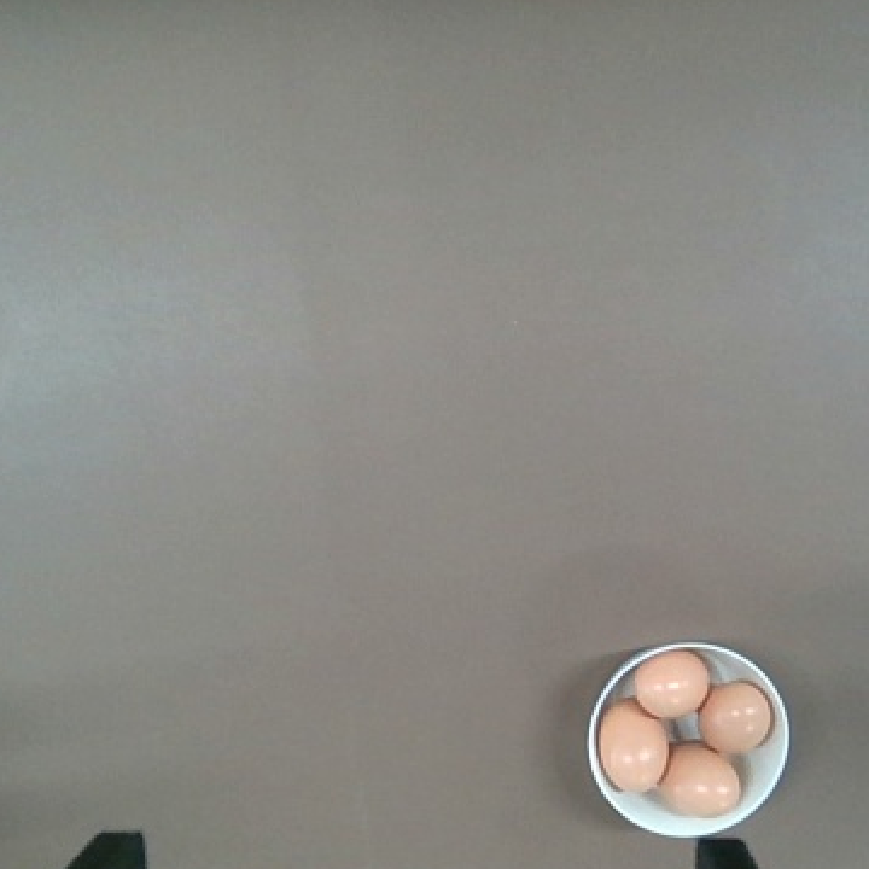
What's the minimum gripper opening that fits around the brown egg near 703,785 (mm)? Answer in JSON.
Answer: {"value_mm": 44}
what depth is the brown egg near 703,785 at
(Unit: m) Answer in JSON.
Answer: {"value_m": 0.533}
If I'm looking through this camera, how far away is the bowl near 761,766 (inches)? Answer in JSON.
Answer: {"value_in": 21.5}
